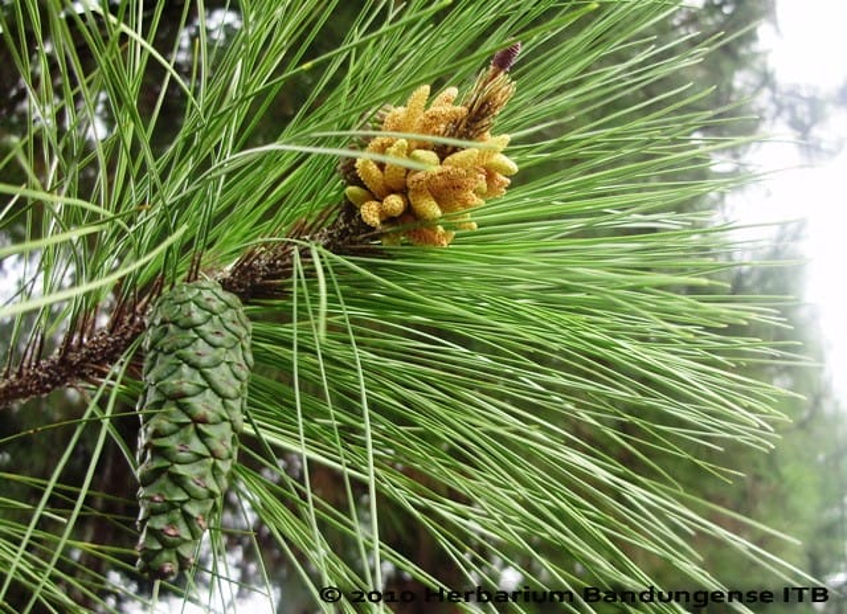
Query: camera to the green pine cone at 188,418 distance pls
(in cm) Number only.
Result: 41.0
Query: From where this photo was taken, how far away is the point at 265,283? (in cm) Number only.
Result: 48.8
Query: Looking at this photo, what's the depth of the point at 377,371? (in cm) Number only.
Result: 50.3
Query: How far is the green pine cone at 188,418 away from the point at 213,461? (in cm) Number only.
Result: 1.4
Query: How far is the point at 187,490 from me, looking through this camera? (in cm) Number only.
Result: 40.6
